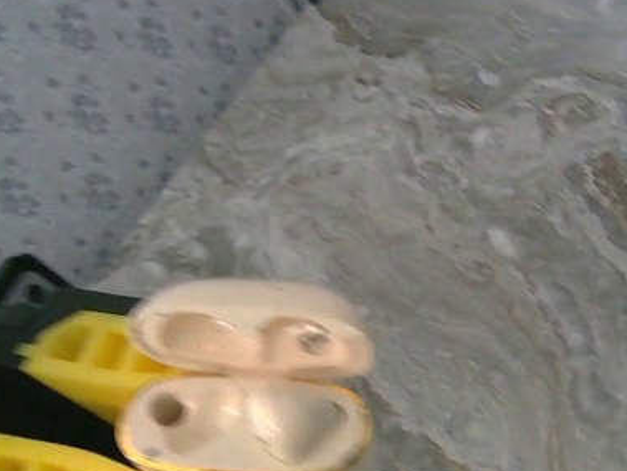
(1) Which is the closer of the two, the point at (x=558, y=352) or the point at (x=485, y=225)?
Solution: point at (x=558, y=352)
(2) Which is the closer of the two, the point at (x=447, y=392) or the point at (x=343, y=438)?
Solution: point at (x=343, y=438)
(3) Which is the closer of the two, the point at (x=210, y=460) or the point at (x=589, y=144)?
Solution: point at (x=210, y=460)
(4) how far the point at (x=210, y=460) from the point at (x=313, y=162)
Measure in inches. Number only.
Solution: 19.8
